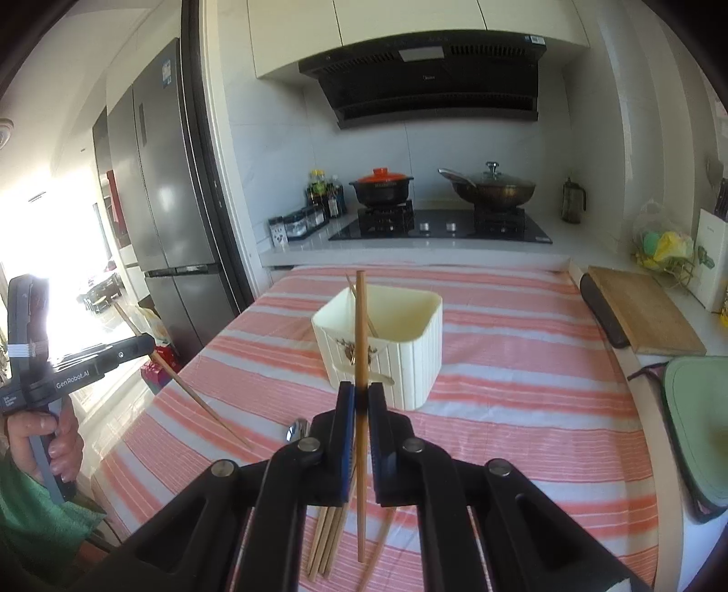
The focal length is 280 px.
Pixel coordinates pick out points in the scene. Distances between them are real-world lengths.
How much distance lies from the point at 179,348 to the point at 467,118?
2103 mm

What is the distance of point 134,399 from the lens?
6.425ft

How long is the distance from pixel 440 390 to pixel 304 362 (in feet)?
0.806

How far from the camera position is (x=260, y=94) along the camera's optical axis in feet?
2.670

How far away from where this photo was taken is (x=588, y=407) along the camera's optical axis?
292 millimetres

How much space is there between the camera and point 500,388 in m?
0.373

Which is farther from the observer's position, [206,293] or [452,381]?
[206,293]

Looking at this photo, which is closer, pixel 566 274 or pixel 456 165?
pixel 566 274

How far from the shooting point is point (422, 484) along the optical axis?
0.065 metres

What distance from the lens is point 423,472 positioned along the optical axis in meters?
0.068

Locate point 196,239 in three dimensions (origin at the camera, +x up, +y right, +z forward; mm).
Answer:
(307, -659, 971)

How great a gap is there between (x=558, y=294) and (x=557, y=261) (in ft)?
0.460

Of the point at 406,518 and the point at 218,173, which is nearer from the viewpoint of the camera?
the point at 406,518

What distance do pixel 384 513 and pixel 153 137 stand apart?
1431 mm

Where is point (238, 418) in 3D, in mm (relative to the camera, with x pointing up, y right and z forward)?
(-167, -195, 402)

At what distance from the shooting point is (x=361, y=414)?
0.117m

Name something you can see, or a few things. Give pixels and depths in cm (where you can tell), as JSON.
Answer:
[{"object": "fridge", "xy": [173, 205], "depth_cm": 92.4}, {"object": "wooden cutting board", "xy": [637, 313]}, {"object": "green mat", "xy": [701, 423]}, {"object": "spoon", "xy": [295, 431], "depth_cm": 34.8}, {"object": "pink striped cloth", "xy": [523, 410], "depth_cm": 33.0}]

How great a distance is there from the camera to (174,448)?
347mm
